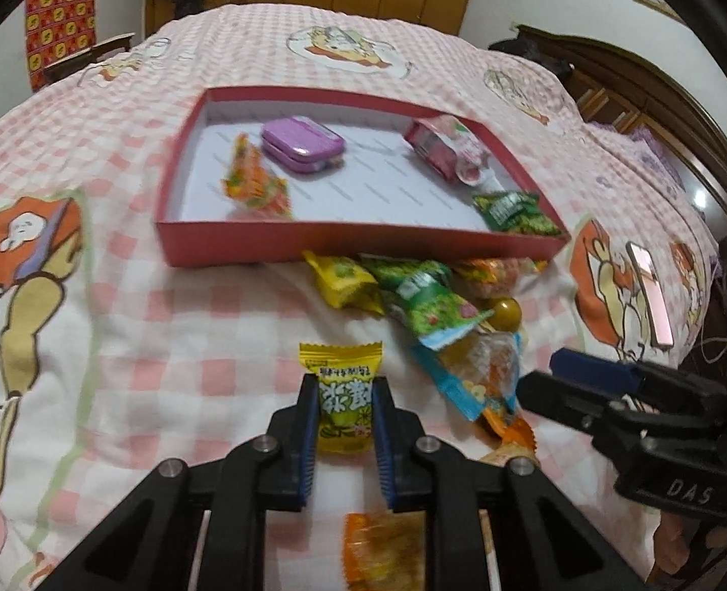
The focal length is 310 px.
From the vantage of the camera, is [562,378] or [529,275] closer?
[562,378]

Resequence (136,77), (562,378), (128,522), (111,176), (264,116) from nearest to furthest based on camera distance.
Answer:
1. (128,522)
2. (562,378)
3. (111,176)
4. (264,116)
5. (136,77)

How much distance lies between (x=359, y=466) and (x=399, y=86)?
1.783 feet

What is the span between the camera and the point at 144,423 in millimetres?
100

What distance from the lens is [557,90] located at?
0.824 m

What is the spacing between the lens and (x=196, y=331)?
129 mm

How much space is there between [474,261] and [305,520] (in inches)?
6.29

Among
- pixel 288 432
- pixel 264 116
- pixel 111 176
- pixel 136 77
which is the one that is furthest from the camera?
pixel 136 77

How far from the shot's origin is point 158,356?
117 millimetres

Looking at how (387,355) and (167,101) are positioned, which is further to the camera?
(167,101)

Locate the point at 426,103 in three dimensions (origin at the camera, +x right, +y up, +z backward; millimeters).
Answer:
(104, 302, -413)

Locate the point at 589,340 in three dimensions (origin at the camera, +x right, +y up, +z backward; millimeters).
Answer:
(182, -34, -197)

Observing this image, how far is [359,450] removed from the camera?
0.116 meters

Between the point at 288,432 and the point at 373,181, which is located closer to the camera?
the point at 288,432

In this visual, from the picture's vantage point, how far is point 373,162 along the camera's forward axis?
22.7 centimetres

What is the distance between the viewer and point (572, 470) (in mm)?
129

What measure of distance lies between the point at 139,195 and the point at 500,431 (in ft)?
0.812

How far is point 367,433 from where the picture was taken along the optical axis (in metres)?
0.115

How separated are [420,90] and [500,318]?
470 millimetres

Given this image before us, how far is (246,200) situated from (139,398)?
4.09 inches

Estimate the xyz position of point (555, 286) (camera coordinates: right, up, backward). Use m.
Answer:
(0.155, 0.008, -0.213)

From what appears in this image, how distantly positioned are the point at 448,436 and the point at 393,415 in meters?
0.058

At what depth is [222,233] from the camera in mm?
125
